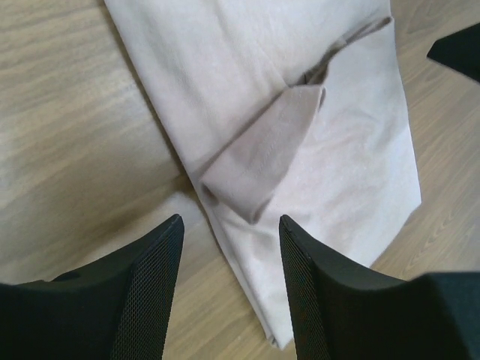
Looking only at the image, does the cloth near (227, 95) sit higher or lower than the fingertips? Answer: higher
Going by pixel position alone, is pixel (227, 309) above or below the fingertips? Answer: below
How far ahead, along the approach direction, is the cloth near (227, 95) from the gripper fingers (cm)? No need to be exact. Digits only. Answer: 8
